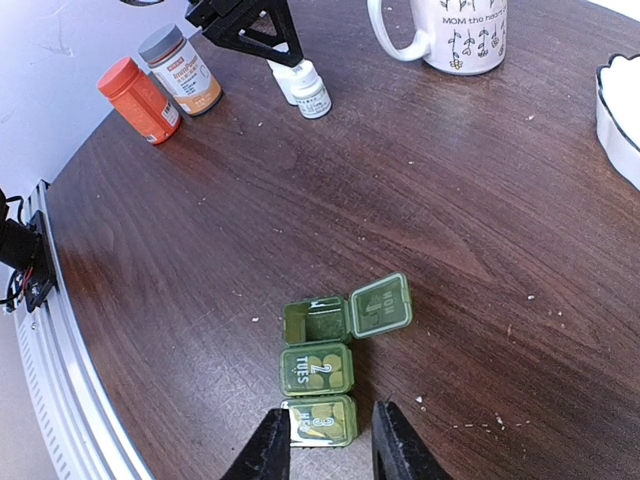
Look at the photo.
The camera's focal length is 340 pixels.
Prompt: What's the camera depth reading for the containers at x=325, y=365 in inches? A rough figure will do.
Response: Somewhere near 7in.

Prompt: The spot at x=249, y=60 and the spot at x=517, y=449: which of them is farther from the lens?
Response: My answer is the spot at x=249, y=60.

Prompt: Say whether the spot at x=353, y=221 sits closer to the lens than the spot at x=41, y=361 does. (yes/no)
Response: Yes.

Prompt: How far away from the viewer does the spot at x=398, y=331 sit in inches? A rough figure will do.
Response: I'd say 8in.

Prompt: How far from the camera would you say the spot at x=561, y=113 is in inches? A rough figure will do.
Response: I'd estimate 9in.

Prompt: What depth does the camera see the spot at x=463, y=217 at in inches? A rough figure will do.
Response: 8in from the camera.

